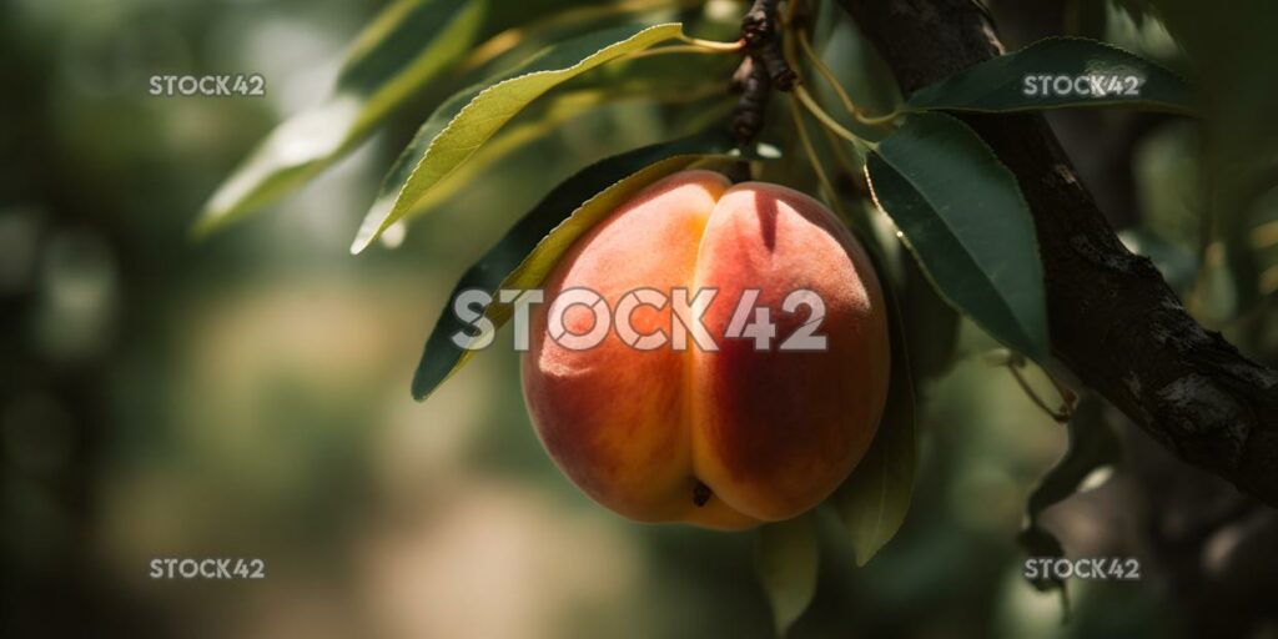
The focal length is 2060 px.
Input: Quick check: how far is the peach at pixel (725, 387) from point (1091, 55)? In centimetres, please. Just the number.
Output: 10.1
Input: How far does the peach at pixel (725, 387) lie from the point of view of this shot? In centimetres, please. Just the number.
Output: 40.2
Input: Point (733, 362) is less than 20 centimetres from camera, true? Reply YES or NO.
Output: NO.
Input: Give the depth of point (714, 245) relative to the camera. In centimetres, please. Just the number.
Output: 40.8
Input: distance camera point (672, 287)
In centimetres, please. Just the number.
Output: 40.7
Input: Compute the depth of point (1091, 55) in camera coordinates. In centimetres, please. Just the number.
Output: 41.5
